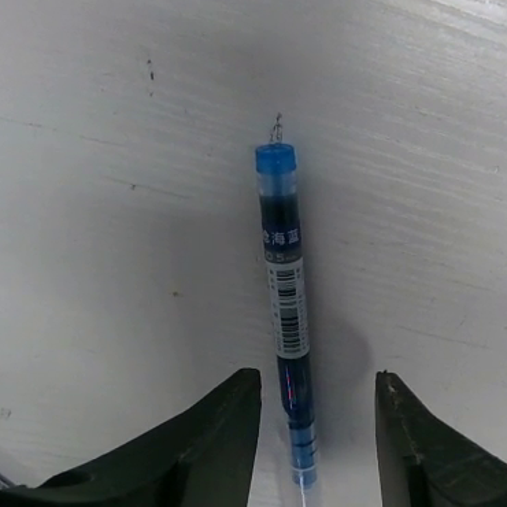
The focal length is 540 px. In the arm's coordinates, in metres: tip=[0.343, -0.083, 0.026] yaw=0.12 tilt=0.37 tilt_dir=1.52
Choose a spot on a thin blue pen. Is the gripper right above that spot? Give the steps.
Thin blue pen: at (287, 303)
Spot straight below the gripper: (314, 359)
Offset right in the image ~ -0.008 m
Offset up in the image ~ 0.021 m
Image right, in the arm's axes = (cos(yaw), sin(yaw)) = (cos(0.12), sin(0.12)) = (0.993, 0.120)
Image up, in the arm's axes = (-sin(yaw), cos(yaw)) = (-0.120, 0.993)
Move = offset right * image right + offset up * image up = -0.008 * (0.993, 0.120) + 0.021 * (-0.120, 0.993) = (-0.010, 0.020) m
Target = tip + move = (0.343, -0.083) + (-0.010, 0.020) = (0.333, -0.063) m
Length of the move = sqrt((-0.010)**2 + 0.020**2) = 0.022 m
Lined up (within 0.02 m)? 0.022 >= 0.02, so no
